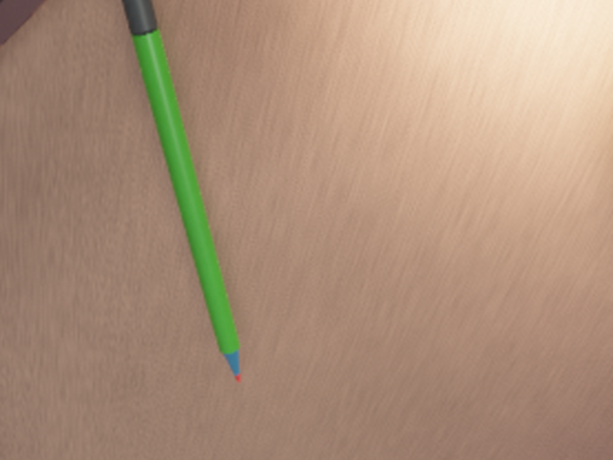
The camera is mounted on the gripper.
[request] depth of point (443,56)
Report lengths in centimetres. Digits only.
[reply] 18.1
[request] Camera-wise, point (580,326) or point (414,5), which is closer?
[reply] point (414,5)
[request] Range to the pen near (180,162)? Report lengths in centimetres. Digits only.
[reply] 18.6
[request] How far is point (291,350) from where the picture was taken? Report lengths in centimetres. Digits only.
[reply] 23.5
